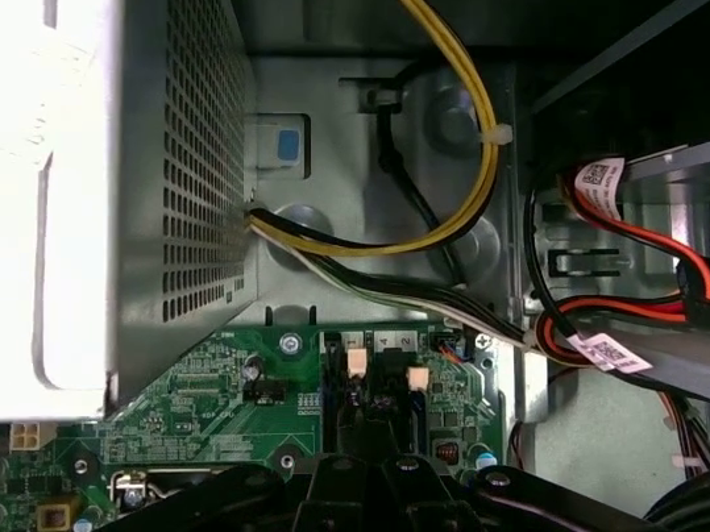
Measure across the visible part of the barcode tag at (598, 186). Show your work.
Physical size ≈ 1.4 cm
Opposite edges: (597, 210), (600, 160)
Size in the image = √((600 − 597)² + (210 − 160)²) = 50 px
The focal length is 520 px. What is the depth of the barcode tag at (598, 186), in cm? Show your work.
Depth = focal length × physical size ÷ size in the image = 520 × 1.4 ÷ 50 = 14.6 cm
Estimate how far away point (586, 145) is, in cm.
14.9
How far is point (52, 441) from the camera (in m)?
0.190
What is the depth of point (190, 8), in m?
0.094
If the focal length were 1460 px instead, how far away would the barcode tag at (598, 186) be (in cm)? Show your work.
Depth = focal length × physical size ÷ size in the image = 1460 × 1.4 ÷ 50 = 40.9 cm
